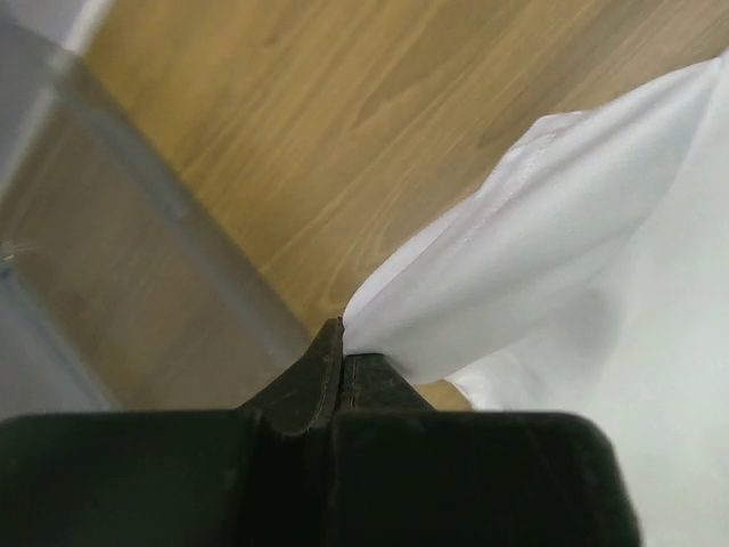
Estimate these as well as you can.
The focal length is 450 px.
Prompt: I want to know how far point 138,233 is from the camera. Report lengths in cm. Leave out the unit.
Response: 39.3

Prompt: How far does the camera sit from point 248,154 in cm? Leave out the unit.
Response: 34.5

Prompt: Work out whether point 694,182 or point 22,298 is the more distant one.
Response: point 22,298

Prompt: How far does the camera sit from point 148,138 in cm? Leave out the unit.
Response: 37.5

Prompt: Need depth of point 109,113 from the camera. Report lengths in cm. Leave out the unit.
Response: 38.5

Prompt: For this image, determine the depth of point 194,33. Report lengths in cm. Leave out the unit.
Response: 34.7

